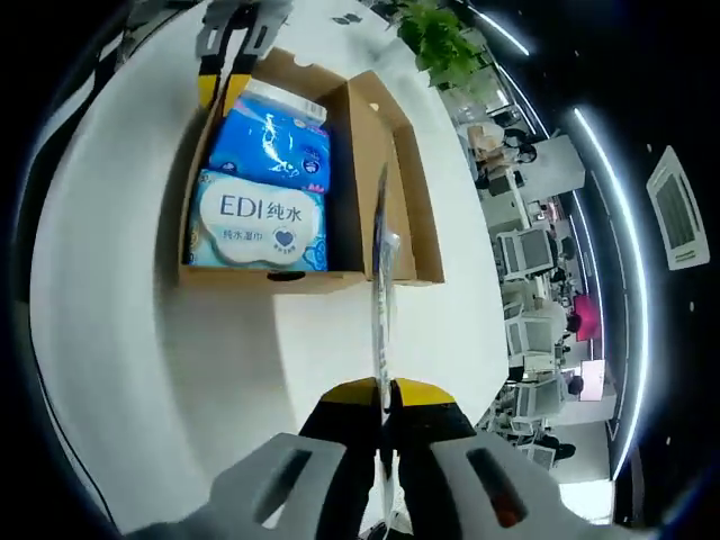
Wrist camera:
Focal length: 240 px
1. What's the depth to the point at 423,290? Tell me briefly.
That's 44.2 centimetres.
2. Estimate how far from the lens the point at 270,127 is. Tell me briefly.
Approximately 19.7 centimetres.
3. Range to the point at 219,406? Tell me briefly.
It's 16.3 centimetres away.
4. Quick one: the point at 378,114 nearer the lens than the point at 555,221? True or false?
True.
